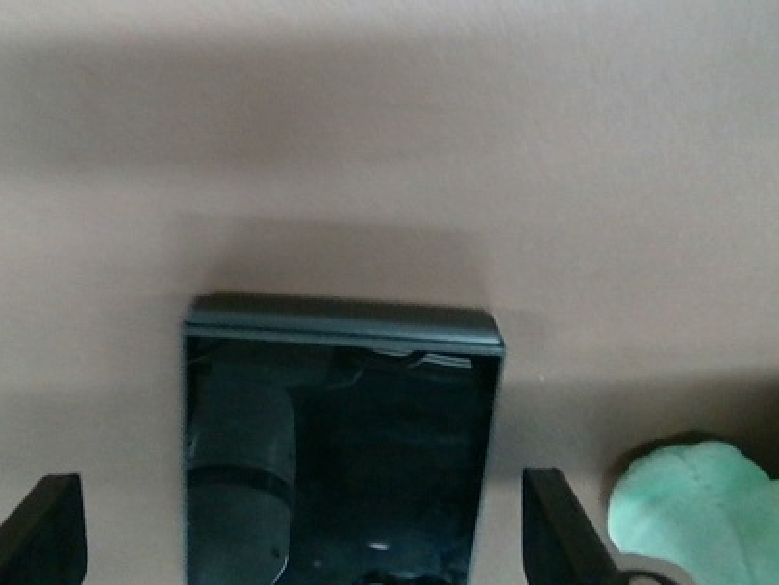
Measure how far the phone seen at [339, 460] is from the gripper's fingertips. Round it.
1 centimetre
